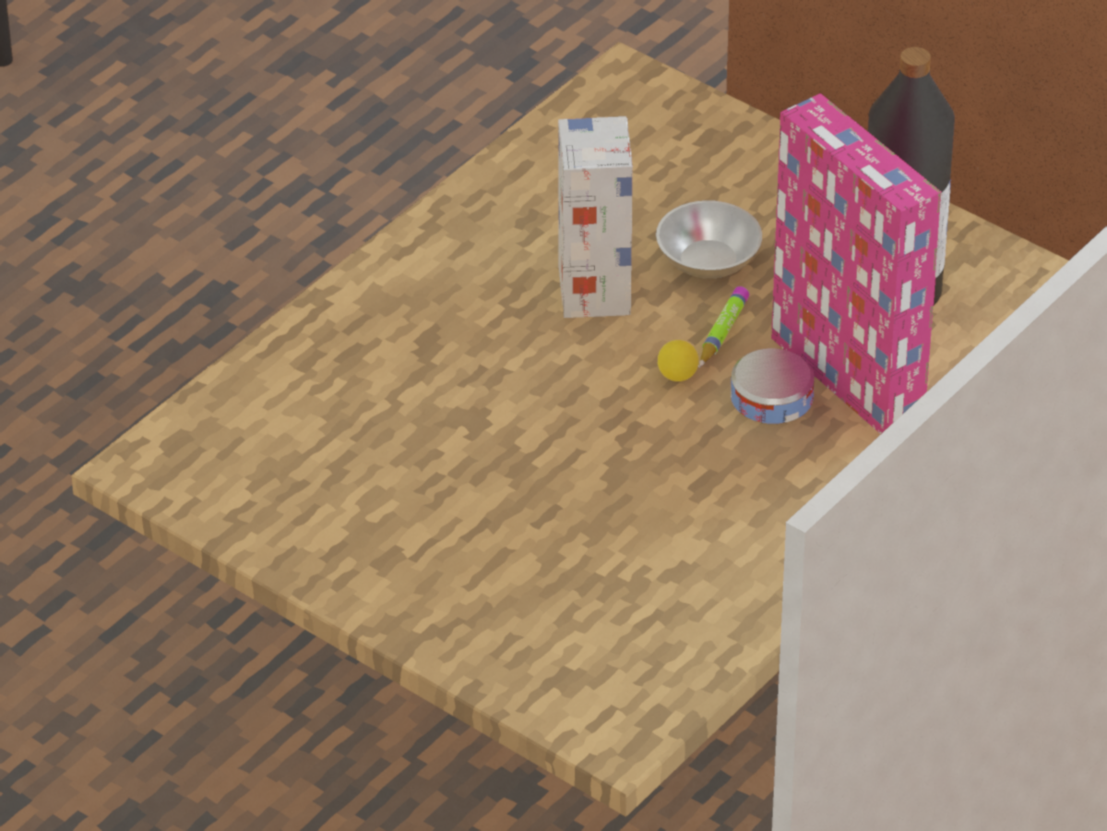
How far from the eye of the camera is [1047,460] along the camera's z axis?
4265 mm

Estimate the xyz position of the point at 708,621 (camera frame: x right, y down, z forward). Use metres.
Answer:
(0.152, 0.201, 4.483)

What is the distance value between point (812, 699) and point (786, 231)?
74.5 cm

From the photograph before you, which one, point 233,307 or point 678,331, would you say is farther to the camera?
point 233,307

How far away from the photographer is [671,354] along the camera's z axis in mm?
4711

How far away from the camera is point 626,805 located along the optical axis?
4324mm

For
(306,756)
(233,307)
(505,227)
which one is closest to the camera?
(505,227)

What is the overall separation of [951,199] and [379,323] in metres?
0.817

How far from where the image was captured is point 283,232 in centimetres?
591.6

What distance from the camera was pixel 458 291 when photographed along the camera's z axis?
4.842m

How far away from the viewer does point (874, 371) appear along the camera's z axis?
15.211ft

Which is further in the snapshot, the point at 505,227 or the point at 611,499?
the point at 505,227

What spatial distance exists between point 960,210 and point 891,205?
47.4cm

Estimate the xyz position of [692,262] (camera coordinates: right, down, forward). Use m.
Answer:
(0.147, -0.162, 4.869)

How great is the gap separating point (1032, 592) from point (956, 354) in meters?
0.455

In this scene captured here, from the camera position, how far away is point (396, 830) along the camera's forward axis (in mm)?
5157

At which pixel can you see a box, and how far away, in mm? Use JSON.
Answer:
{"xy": [595, 216], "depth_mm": 4718}

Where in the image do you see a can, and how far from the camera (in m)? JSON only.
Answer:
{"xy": [772, 386], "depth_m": 4.680}

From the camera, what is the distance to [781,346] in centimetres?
477.4
